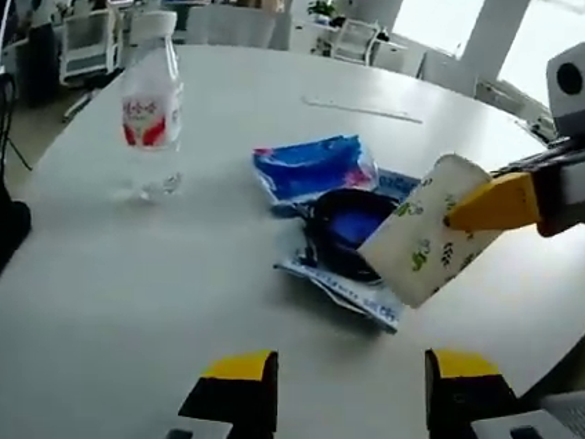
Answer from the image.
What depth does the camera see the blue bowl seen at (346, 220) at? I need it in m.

roughly 0.270 m

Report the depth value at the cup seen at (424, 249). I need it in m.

roughly 0.139 m

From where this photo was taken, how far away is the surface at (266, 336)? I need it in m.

roughly 0.187 m

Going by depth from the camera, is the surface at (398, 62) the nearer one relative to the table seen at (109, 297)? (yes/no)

no

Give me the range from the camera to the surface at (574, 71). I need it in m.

roughly 0.098 m

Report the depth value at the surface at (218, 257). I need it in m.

roughly 0.231 m

